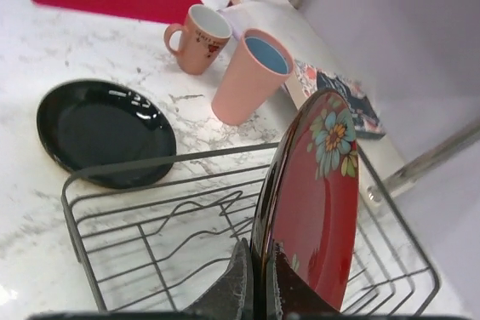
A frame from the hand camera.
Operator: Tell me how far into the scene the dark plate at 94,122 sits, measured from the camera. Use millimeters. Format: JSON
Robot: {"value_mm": 391}
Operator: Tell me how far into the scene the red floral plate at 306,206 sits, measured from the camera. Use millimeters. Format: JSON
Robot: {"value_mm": 192}
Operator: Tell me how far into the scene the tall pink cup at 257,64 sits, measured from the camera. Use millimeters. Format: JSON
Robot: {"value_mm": 431}
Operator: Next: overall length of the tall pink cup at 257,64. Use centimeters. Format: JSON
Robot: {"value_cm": 14.2}
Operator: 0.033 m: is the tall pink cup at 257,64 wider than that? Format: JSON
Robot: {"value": true}
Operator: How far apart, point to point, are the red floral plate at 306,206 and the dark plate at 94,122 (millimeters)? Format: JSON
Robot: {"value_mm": 317}
